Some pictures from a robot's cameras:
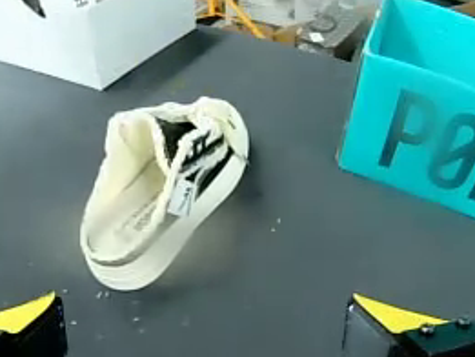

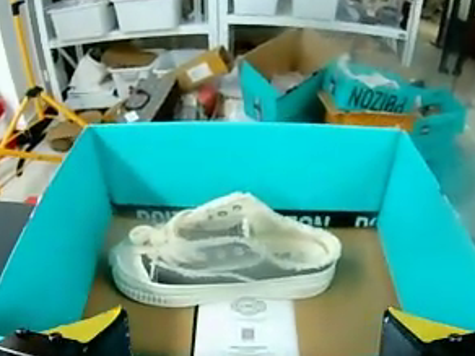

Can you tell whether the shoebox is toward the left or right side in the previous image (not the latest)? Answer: Left.
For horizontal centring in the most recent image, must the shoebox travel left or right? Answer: Left.
